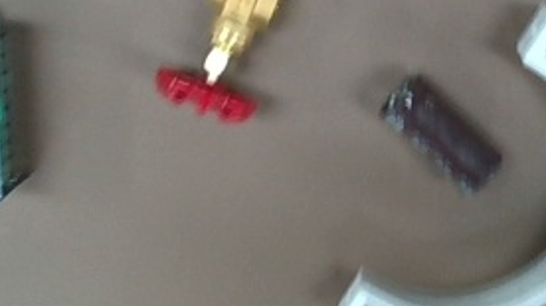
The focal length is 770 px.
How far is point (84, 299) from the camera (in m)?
0.444
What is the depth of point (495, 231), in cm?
41.7
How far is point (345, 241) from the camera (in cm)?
42.4
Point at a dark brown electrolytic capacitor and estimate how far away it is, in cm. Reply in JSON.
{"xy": [418, 109], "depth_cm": 39.0}
